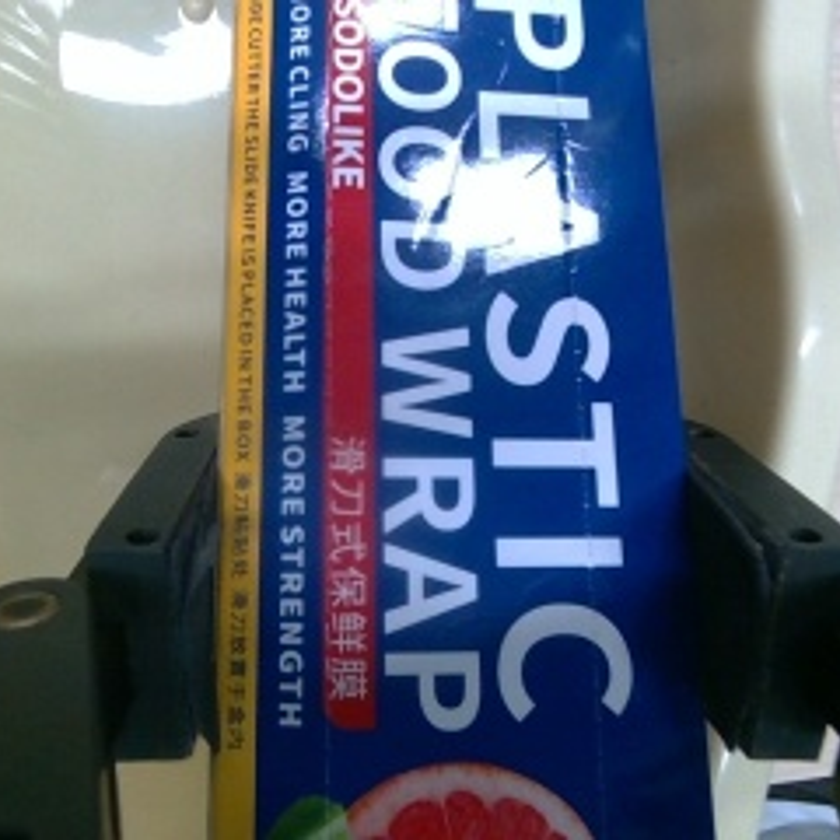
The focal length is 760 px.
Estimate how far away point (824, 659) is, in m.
0.073
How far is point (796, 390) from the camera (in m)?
0.088
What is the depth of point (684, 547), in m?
0.084
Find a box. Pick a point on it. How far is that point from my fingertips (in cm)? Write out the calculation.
Where the fingertips would meet: at (425, 470), depth ≈ 11.4 cm
Box: at (456, 607), depth ≈ 8.1 cm
Forward = object depth − fingertip depth = 8.1 − 11.4 = -3.3 cm
Right of the fingertips ≈ 0.1 cm
Down from the fingertips ≈ 1.2 cm
Distance = √(forward² + right² + down²) = √((-3.3)² + 0.1² + 1.2²) = 3.5 cm
